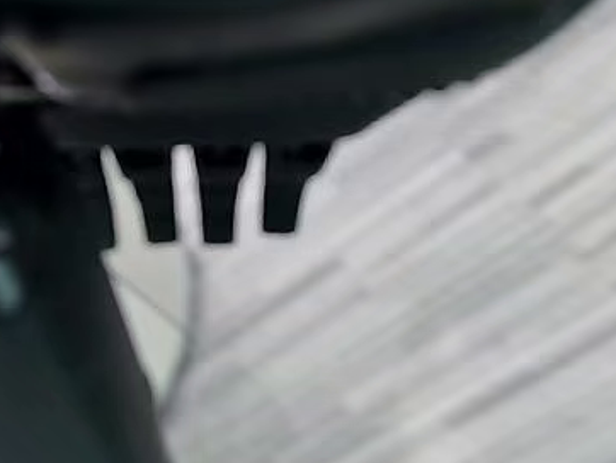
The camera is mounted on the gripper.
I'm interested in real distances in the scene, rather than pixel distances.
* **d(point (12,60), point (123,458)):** 6.0cm.
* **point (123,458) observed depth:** 7.6cm.
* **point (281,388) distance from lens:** 81.5cm.
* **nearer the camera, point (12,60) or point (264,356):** Point (12,60).
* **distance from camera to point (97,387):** 6.8cm.
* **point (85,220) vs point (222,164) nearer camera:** Point (85,220).
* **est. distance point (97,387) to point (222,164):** 5.3cm.
